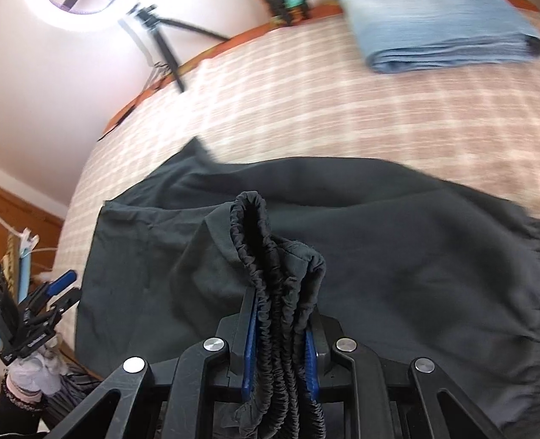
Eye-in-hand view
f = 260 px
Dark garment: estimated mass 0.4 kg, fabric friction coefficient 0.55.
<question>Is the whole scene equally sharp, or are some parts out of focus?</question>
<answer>The bunched fabric near the gripper is fairly sharp, while the background is blurry.</answer>
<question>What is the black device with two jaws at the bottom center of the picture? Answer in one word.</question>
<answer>Gripper</answer>
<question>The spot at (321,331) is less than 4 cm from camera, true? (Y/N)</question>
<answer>N</answer>
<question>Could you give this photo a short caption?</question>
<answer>Gripper grasping dark fabric</answer>
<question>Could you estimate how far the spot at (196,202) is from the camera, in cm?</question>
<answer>25.6 cm</answer>
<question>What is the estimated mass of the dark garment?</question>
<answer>0.4 kg</answer>
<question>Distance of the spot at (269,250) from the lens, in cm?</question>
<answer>9.5 cm</answer>
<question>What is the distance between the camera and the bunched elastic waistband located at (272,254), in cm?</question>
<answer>9.5 cm</answer>
